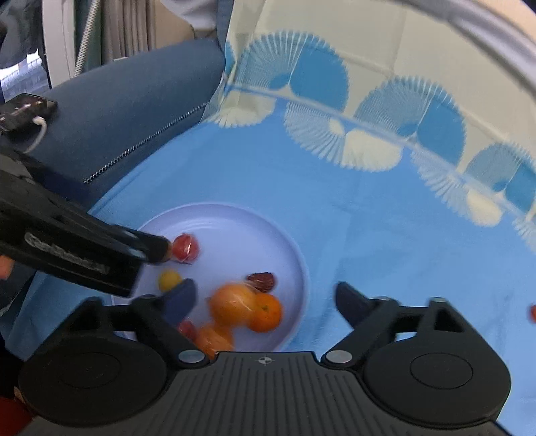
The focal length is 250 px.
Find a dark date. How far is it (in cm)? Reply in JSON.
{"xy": [261, 280], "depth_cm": 24.7}
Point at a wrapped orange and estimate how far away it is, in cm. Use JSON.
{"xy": [233, 303], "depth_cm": 18.4}
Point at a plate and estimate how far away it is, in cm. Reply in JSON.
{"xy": [297, 254], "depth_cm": 26.3}
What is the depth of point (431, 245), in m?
0.32
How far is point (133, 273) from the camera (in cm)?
9.4
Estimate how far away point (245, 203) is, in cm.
34.8
